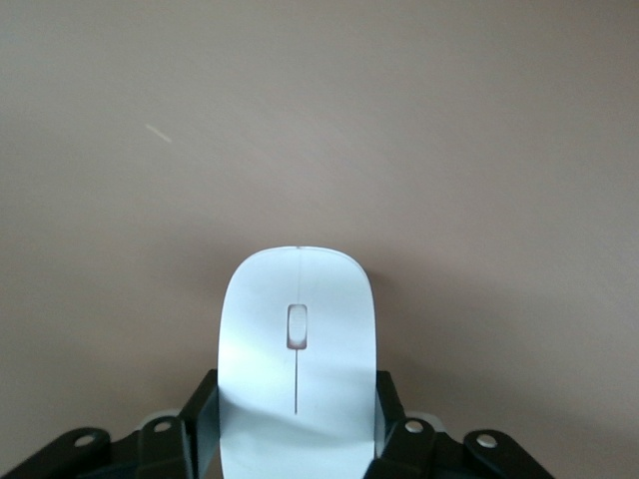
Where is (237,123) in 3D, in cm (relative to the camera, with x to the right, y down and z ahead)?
(-4.8, -6.8, 21.8)

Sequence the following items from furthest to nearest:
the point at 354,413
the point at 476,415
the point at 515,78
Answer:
the point at 476,415, the point at 515,78, the point at 354,413

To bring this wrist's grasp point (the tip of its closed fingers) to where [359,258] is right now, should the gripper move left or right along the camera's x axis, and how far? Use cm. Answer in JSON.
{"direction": "right", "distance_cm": 3.2}

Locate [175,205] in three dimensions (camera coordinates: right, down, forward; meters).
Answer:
(-0.085, -0.022, 0.223)

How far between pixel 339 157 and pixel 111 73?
137mm

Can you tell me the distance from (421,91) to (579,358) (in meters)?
0.183

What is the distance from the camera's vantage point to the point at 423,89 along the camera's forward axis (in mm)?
214

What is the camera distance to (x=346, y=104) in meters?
0.215

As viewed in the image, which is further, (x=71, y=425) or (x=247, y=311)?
(x=71, y=425)

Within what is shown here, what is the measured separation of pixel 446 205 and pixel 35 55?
9.73 inches

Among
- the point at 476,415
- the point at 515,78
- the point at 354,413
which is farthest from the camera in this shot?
the point at 476,415

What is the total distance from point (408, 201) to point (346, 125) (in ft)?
0.181

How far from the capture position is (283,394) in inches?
5.33

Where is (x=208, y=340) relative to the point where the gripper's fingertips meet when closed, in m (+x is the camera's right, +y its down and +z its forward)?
(-0.058, -0.004, 0.066)

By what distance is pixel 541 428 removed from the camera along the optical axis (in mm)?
233

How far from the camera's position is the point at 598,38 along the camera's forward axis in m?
0.210

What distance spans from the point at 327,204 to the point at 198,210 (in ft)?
0.246

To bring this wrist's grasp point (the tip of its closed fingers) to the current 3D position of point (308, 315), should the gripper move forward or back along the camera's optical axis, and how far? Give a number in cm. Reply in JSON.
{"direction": "back", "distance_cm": 2.5}

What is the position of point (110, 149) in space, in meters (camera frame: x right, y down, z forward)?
(-0.122, -0.054, 0.220)

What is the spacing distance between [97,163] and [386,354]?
0.664 feet

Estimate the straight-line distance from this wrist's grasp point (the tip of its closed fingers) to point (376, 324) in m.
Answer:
0.078

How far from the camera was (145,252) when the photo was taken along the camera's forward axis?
0.741 ft

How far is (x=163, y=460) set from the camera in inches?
3.70

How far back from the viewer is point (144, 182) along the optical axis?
0.728ft

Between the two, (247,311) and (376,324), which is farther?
(376,324)

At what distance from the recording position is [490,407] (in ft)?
0.763

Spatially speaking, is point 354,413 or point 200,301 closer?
point 354,413
